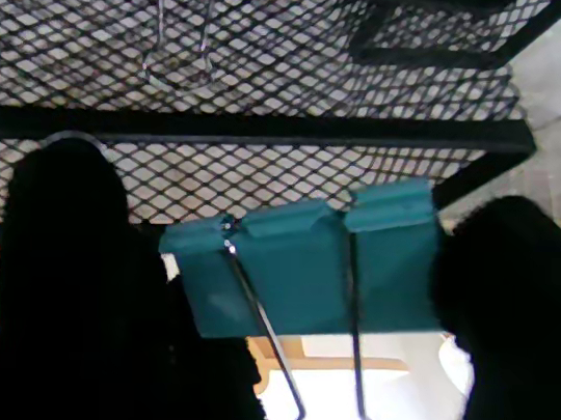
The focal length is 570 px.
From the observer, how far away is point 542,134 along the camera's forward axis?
0.352 m

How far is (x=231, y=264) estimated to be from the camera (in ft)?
0.368

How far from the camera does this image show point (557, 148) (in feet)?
1.229

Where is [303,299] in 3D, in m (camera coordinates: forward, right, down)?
(0.110, 0.004, 0.017)

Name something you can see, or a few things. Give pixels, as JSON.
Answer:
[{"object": "teal binder clip", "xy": [303, 264]}]

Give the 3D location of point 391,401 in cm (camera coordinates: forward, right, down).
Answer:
(34.4, 6.3, 11.3)

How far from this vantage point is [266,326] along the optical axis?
4.53 inches

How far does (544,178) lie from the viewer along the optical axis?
41.9 cm

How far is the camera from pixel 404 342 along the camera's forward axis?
37.8 cm

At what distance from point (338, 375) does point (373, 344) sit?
0.037 meters

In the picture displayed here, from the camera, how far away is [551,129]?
34.8 cm

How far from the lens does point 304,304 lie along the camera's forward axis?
0.362ft
